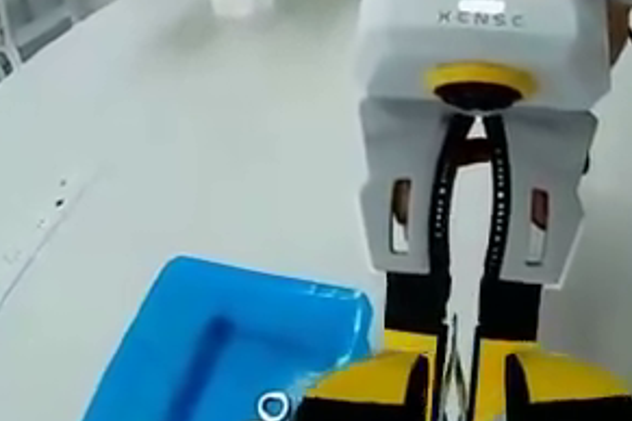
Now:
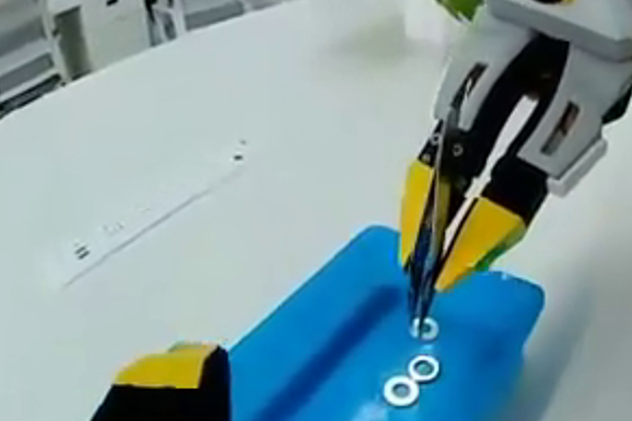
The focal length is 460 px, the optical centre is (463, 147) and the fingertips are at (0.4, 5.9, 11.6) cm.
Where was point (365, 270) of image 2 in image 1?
[184, 309]
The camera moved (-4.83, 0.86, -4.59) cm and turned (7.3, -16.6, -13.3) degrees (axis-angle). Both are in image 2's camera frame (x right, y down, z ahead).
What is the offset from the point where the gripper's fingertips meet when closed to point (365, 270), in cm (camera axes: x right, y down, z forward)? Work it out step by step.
Match in image 1: (184, 309)
Lens distortion: too large to triangulate
Depth ≈ 28.5 cm
Right of the camera ≈ -6.3 cm
Down from the camera ≈ 8.0 cm
Offset = (right, down, depth) − fingertips = (-6.3, 8.0, 28.5) − (0.4, 5.9, 11.6) = (-6.7, 2.1, 16.9) cm
Would the fingertips close on that exact spot? no
